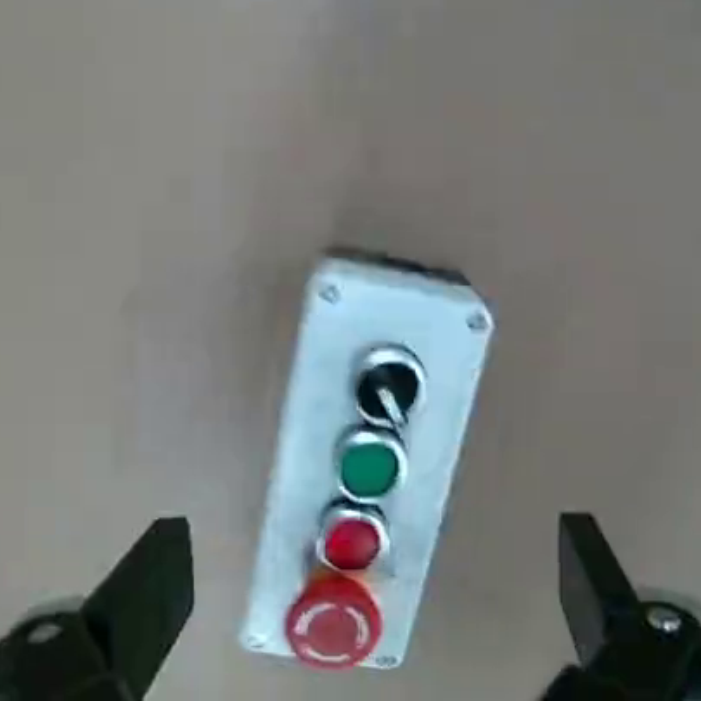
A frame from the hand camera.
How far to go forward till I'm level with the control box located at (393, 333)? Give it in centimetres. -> 10.1 cm
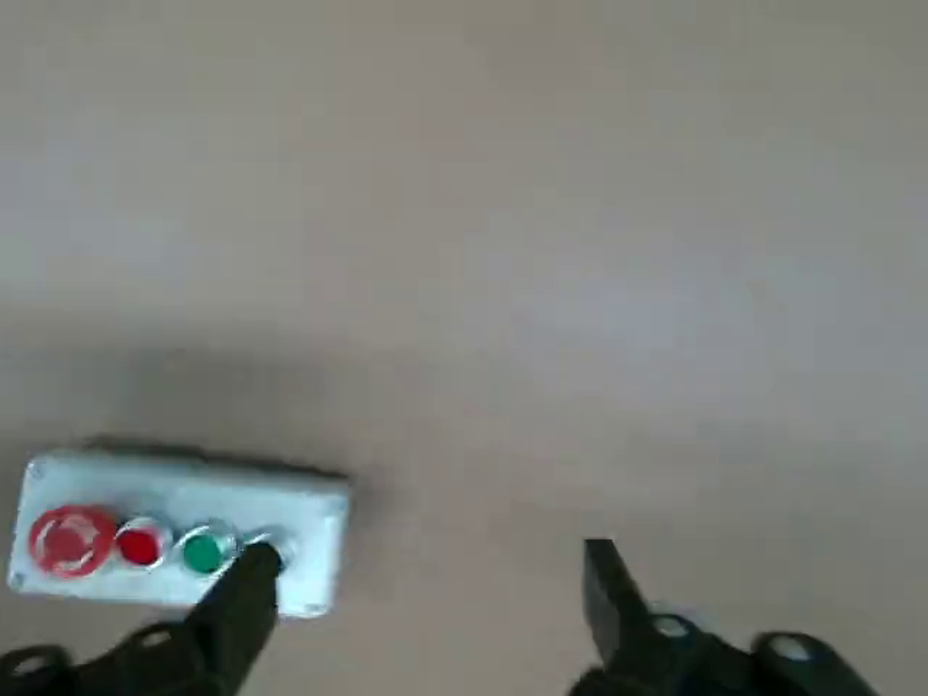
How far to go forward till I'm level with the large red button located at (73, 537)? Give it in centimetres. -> 12.4 cm
